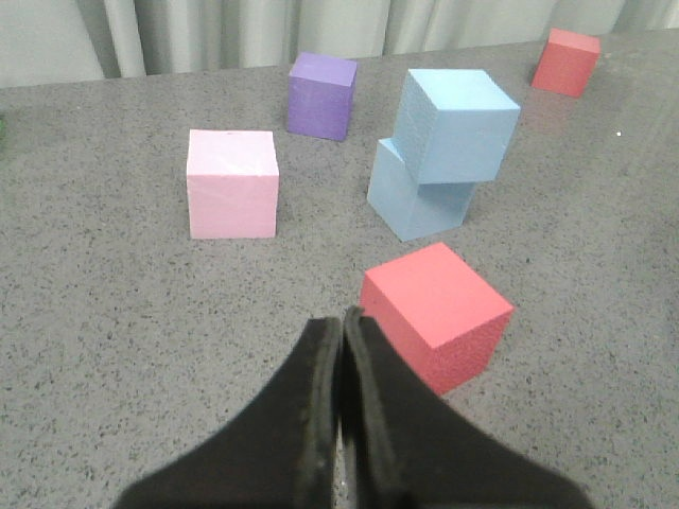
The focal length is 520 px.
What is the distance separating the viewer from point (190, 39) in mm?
594

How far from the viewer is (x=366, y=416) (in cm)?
7.9

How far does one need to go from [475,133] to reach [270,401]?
11.93 inches

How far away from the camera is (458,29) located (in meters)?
0.768

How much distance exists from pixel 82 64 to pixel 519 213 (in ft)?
1.523

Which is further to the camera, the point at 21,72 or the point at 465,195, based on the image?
the point at 21,72

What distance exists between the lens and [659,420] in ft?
1.032

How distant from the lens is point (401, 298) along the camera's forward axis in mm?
286

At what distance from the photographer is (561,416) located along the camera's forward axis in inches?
12.19

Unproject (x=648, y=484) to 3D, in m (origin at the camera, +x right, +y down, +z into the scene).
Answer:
(0.167, 0.137, 0.283)

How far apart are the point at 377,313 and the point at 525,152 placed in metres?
0.330

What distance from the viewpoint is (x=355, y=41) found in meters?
0.687

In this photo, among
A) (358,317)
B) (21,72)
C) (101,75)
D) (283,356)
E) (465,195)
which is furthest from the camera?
(101,75)

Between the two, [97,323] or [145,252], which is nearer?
[97,323]

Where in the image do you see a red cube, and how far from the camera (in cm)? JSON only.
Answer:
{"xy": [437, 310], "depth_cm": 28.3}

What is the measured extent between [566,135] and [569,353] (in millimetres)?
324

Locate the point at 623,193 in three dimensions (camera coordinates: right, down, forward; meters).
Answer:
(0.273, -0.036, 0.506)

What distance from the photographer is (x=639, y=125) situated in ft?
2.058
